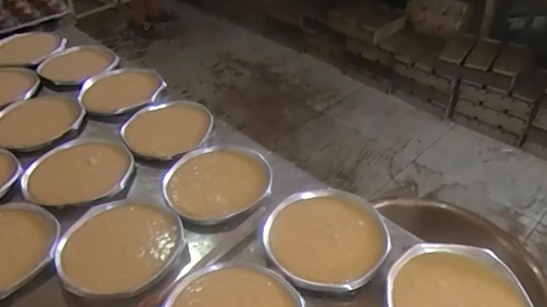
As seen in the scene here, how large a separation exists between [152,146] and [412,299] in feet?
1.96

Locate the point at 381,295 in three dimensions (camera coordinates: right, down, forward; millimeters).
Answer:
(161, 212, 669)

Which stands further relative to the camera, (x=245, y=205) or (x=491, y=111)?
(x=491, y=111)

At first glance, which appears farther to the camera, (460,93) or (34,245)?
(460,93)

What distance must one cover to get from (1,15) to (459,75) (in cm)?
200.8

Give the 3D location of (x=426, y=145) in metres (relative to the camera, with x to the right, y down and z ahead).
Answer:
(0.798, -0.042, 2.350)

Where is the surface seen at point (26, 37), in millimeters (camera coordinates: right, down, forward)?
(-733, -345, 1370)

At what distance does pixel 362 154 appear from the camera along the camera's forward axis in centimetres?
229.1

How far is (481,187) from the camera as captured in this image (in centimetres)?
206.5

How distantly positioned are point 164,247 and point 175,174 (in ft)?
0.59

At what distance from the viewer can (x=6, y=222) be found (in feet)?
2.65

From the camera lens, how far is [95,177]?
91.5 cm

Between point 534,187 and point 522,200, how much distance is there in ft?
0.40

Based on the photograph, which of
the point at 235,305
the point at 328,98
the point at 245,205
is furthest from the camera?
the point at 328,98

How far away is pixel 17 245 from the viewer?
768 mm

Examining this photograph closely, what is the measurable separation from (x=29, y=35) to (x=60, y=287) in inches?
37.77

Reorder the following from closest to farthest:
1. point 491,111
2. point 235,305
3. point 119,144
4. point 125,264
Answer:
point 235,305 → point 125,264 → point 119,144 → point 491,111

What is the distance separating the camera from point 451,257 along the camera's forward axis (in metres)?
0.69

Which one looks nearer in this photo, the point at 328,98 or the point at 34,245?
the point at 34,245

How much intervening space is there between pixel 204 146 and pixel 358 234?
1.284 ft

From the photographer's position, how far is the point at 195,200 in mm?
841

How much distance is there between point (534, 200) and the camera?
1995 mm

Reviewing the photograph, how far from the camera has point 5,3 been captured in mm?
1603
